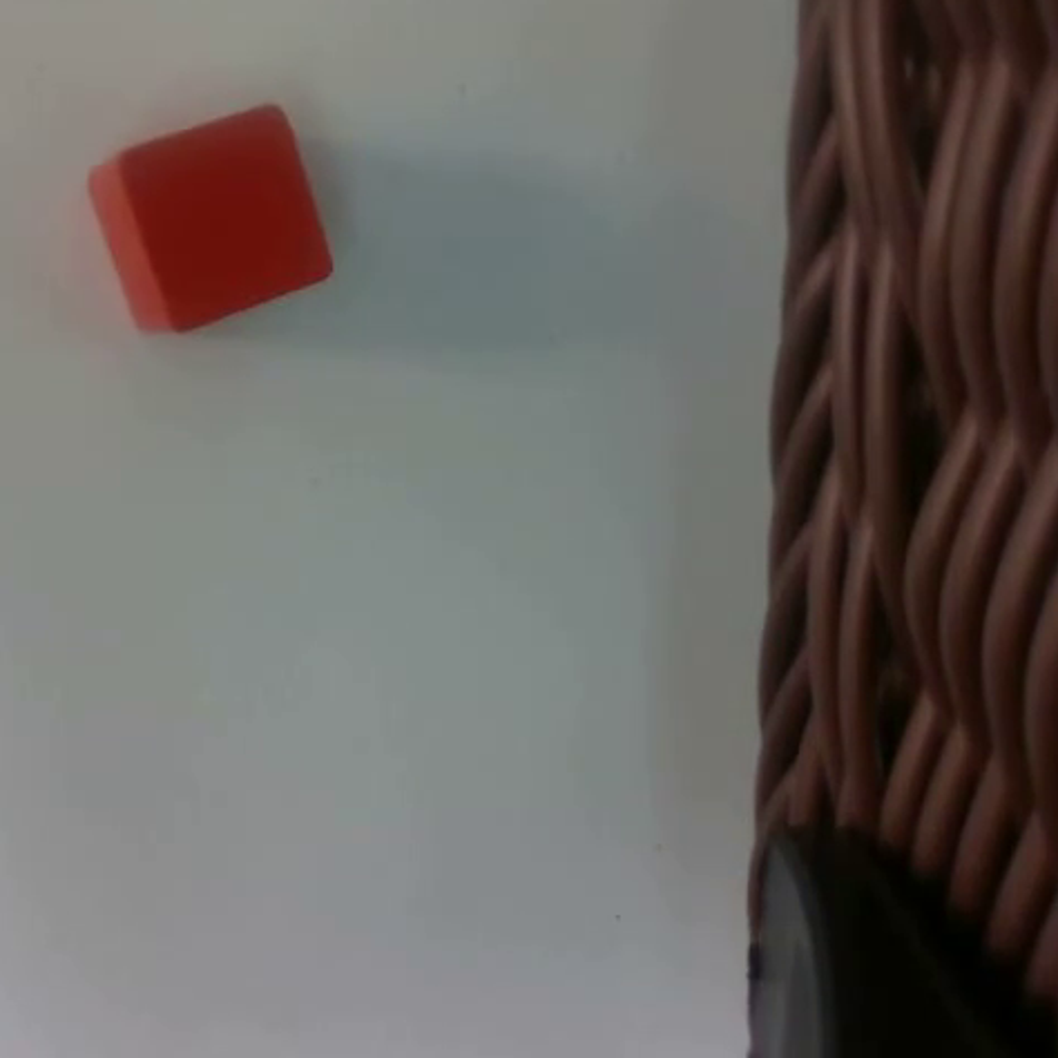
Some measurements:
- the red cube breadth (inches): 1.4
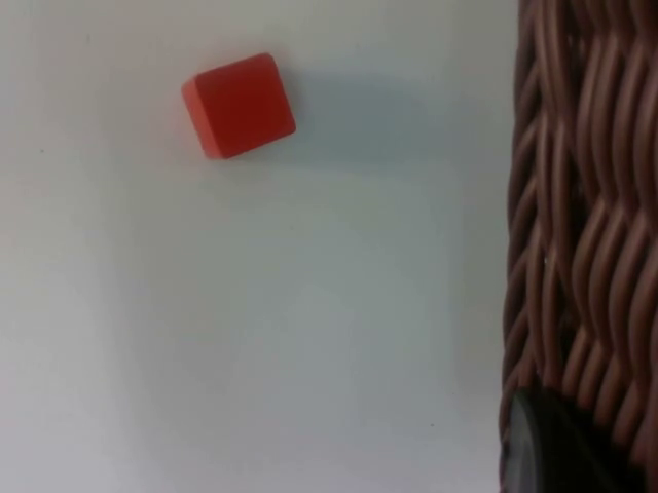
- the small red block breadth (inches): 1.4
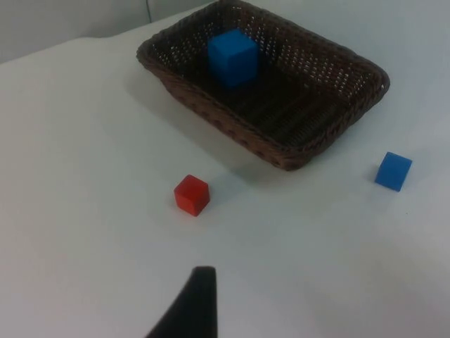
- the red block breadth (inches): 1.6
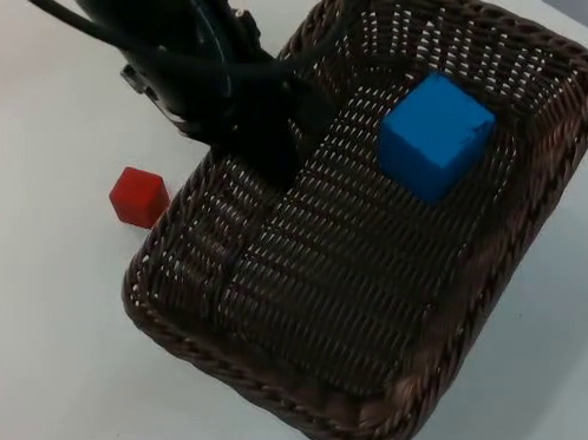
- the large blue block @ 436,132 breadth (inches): 2.9
